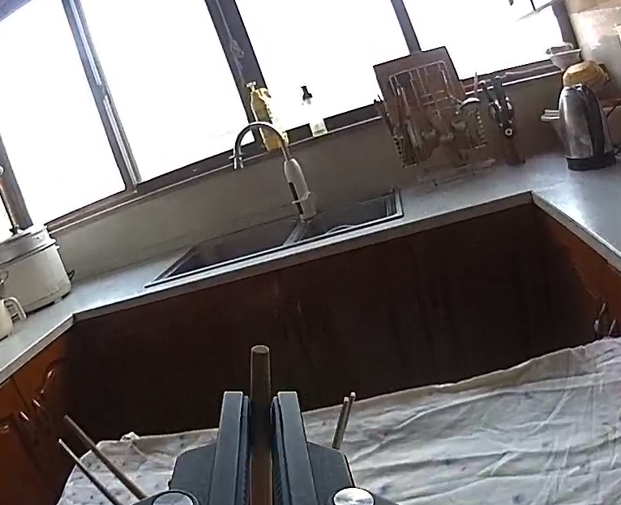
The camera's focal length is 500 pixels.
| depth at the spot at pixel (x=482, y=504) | 0.41m. |
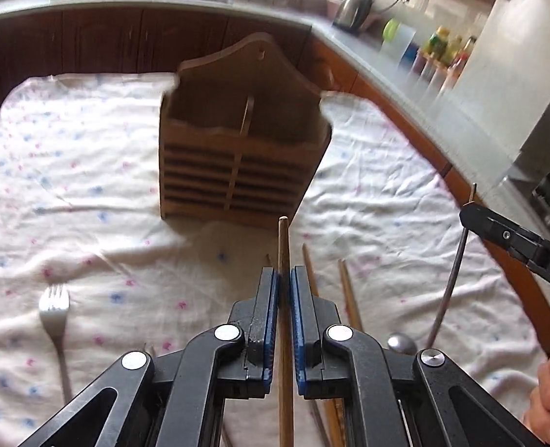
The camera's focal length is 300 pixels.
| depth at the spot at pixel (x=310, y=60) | 1.12m. |
